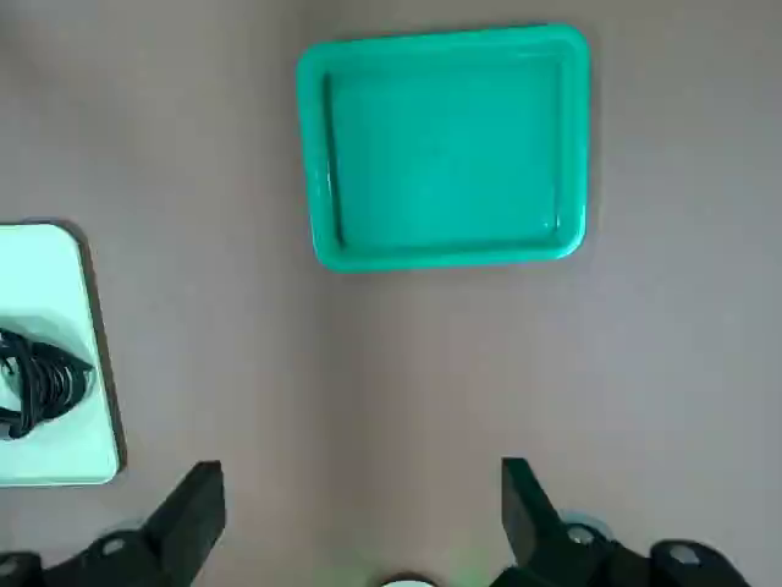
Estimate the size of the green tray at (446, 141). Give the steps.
True size ≈ 33.6 cm
Edge pixels: (304, 161), (588, 139)
Size in pixels = √((588 - 304)² + (161 - 139)²) = 285 px
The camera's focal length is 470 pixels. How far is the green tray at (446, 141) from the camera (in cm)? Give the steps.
Depth = focal length × true size / size in pixels = 470 × 33.6 / 285 = 55.4 cm
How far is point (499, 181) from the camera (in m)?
0.59
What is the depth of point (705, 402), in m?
0.65
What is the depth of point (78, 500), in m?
0.71
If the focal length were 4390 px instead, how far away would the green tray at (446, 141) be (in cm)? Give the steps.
Depth = focal length × true size / size in pixels = 4390 × 33.6 / 285 = 517.6 cm
